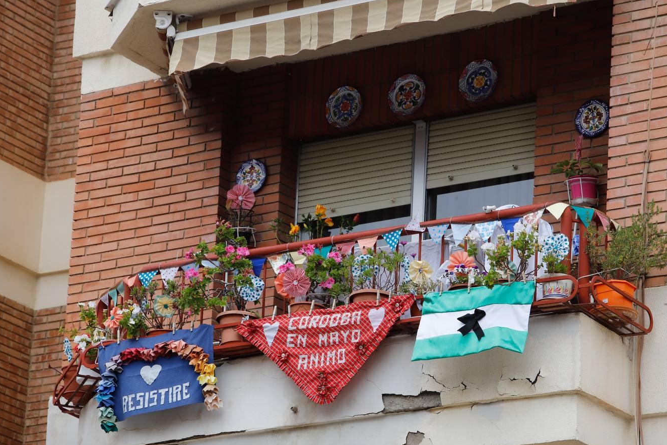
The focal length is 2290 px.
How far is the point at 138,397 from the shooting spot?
58.6 ft

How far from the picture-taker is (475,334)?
50.8 feet

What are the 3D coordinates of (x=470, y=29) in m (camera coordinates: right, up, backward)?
(1.22, 1.72, -20.37)

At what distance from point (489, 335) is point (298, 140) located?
22.3 ft

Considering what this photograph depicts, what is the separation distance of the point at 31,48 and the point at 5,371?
4.22m

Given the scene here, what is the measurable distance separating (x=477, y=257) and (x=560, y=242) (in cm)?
126

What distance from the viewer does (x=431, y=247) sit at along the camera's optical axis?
696 inches

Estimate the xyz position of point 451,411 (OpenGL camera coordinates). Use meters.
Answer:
(0.82, -1.32, -15.98)

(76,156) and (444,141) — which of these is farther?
(76,156)

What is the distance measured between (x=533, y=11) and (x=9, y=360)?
8422 millimetres

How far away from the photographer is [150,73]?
2231 cm

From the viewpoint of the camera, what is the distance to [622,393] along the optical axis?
1605 cm

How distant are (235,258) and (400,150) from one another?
3.33 m

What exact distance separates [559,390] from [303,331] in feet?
8.16

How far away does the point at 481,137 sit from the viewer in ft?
66.4

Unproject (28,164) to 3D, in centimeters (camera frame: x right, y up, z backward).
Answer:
(-354, 67, -2660)

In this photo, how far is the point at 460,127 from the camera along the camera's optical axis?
67.3 ft

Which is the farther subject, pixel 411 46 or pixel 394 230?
pixel 411 46

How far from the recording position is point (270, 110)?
71.6 feet

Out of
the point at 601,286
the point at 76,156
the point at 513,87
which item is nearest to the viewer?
the point at 601,286

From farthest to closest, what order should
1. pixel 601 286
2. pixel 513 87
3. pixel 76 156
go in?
pixel 76 156, pixel 513 87, pixel 601 286

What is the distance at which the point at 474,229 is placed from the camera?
16.7 metres
